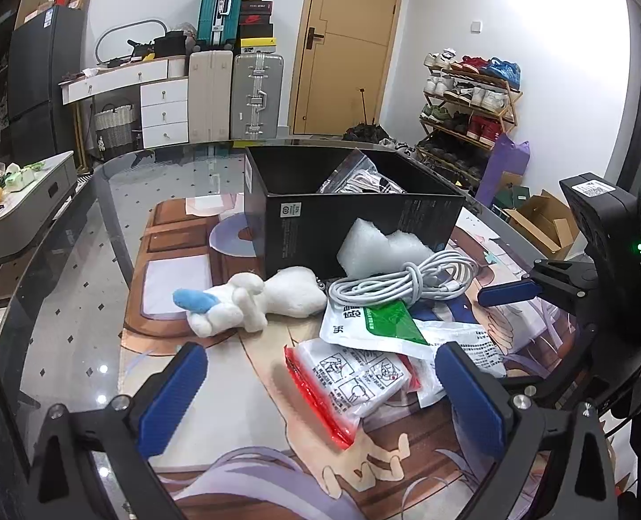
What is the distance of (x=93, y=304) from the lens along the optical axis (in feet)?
2.060

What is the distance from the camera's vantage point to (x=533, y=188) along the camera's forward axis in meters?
1.227

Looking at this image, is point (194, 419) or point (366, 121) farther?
point (366, 121)

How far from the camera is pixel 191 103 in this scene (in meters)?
1.485

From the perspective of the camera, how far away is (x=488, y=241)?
0.322 metres

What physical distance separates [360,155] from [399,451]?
0.907 ft

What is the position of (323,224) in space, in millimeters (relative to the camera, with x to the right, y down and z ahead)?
(2, -24, 183)

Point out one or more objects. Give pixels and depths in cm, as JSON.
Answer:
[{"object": "black box", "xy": [350, 231], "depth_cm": 19.2}]

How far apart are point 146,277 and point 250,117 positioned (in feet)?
6.055

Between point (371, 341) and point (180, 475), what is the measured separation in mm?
124

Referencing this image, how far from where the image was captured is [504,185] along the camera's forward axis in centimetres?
124.9

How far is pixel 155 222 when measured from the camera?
250 mm

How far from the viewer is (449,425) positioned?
128mm

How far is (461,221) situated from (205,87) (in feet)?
6.033

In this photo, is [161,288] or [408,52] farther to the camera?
[408,52]

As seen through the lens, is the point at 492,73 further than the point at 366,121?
No

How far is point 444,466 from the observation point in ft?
0.350

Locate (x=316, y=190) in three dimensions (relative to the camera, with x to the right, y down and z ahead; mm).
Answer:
(-5, -77, 297)
